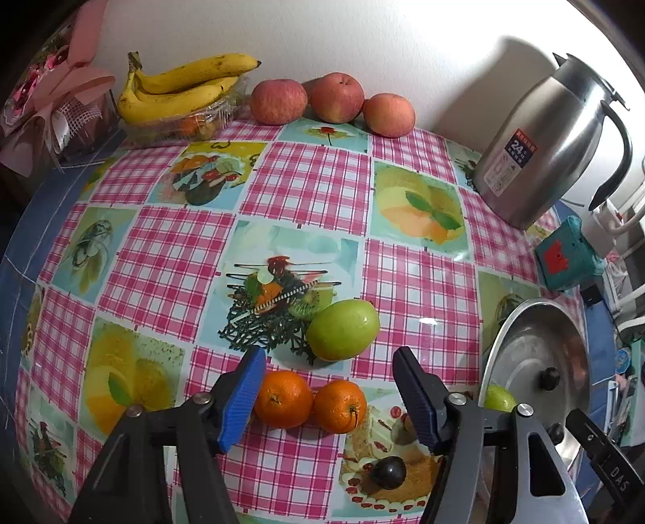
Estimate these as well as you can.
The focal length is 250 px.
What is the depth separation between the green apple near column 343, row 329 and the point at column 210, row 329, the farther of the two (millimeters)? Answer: The gap is 23 mm.
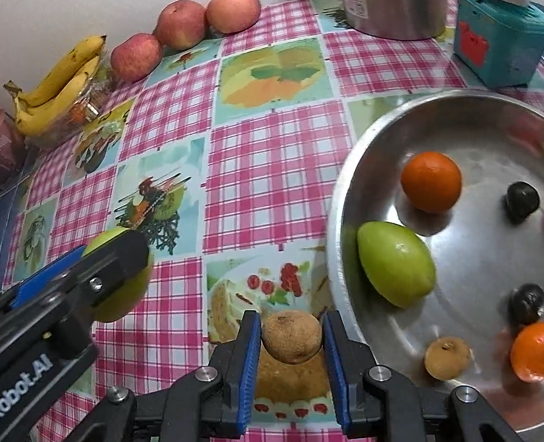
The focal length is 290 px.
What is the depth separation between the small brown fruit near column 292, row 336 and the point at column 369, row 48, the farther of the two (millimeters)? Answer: The gap is 146 mm.
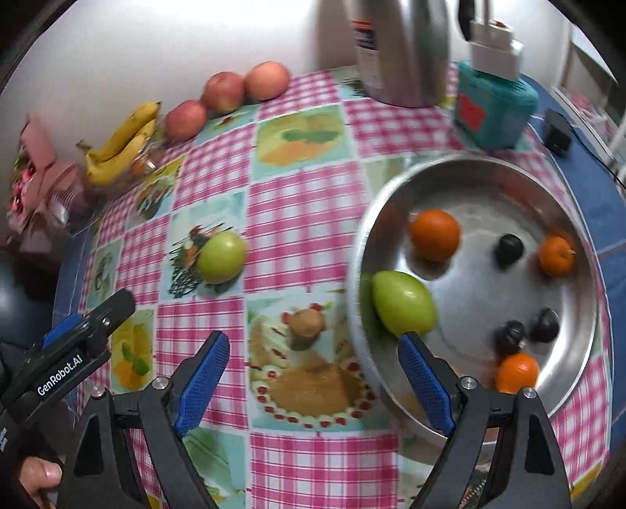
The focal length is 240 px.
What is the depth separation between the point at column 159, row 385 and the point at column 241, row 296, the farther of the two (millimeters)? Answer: The gap is 148 mm.
